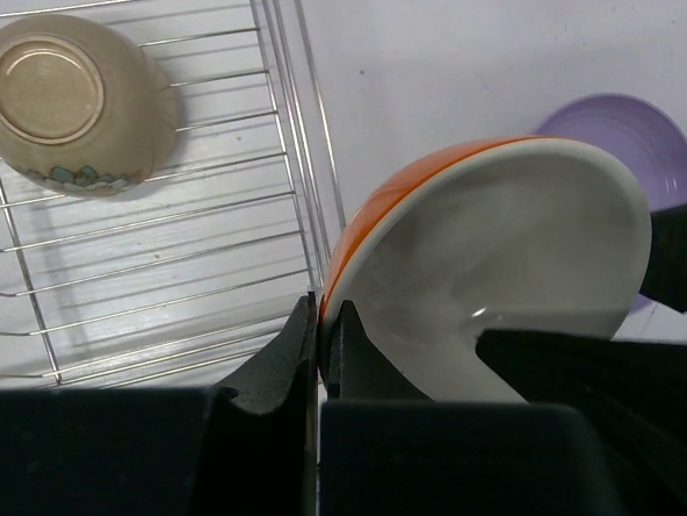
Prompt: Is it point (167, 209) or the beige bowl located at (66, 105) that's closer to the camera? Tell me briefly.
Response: Should be the beige bowl located at (66, 105).

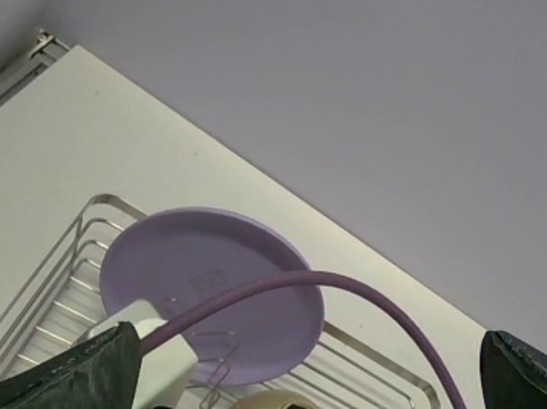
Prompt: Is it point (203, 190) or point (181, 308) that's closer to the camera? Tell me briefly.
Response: Should be point (181, 308).

